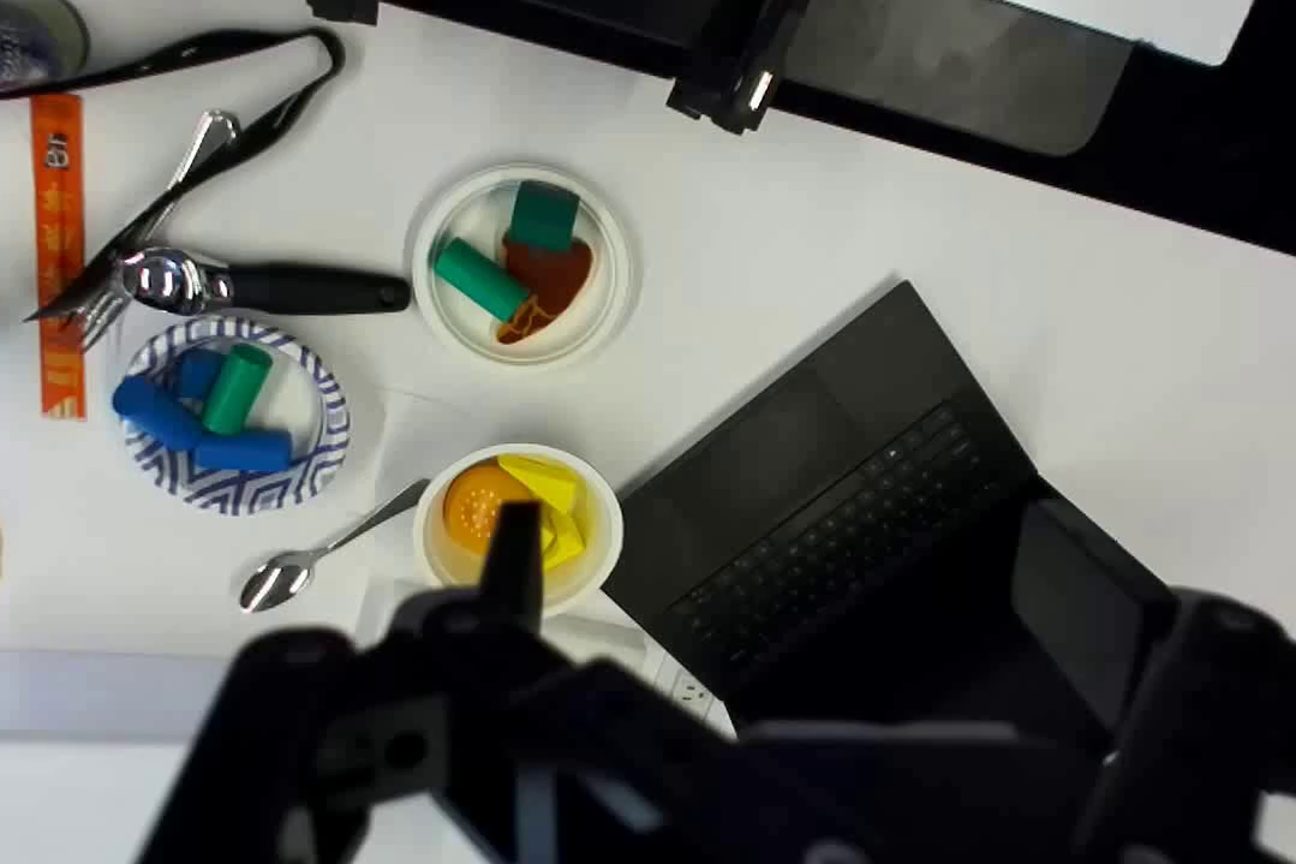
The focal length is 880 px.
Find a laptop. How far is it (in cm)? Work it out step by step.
Position in the image: (822, 577)
Edge pixels: (743, 723), (1038, 476)
Apparent size = √((1038 − 743)² + (723 − 476)²) = 385 px
Actual size ≈ 33.3 cm
Depth = focal length × actual size ÷ apparent size = 880 × 33.3 ÷ 385 = 76.1 cm
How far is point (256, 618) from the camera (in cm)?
71.9
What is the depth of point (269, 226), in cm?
58.7
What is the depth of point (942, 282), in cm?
66.6
